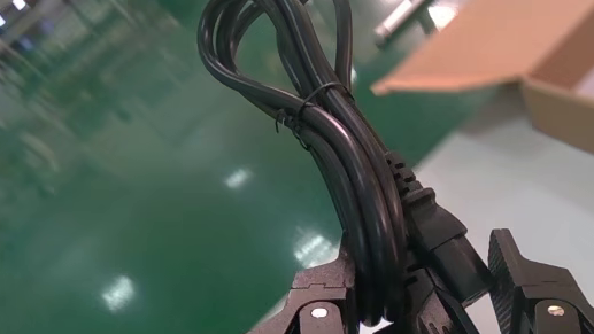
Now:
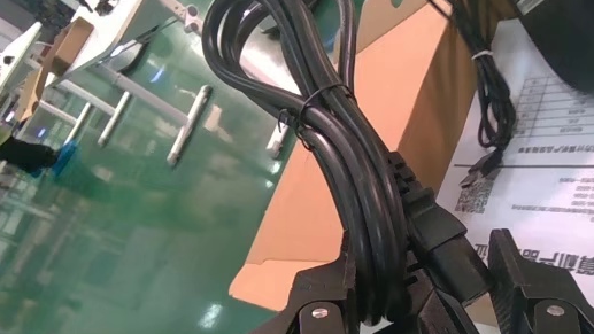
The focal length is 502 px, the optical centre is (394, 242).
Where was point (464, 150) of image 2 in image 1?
out of view
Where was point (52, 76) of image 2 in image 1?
out of view
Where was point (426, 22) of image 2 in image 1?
out of view
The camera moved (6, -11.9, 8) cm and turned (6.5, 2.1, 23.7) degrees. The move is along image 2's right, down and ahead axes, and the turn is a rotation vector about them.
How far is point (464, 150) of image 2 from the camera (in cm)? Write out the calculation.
Match in image 1: out of view, so can't triangulate
Depth by eye: about 35.5 cm
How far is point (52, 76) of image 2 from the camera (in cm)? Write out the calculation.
Match in image 1: out of view, so can't triangulate
Depth by eye: about 178.0 cm
